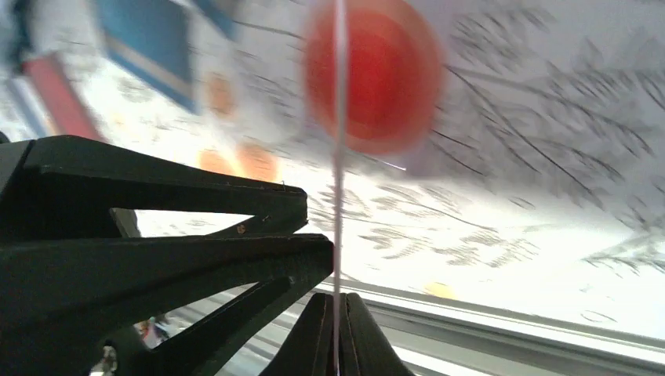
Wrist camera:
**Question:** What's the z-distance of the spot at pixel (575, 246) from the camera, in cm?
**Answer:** 9.8 centimetres

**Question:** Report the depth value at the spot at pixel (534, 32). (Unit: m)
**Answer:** 0.080 metres

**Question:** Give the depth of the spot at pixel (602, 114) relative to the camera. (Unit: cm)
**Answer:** 8.0 centimetres

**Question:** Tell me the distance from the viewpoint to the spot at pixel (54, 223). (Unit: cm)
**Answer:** 8.7 centimetres

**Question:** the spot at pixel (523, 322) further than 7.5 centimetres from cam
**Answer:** yes

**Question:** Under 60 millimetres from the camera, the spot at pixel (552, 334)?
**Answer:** no

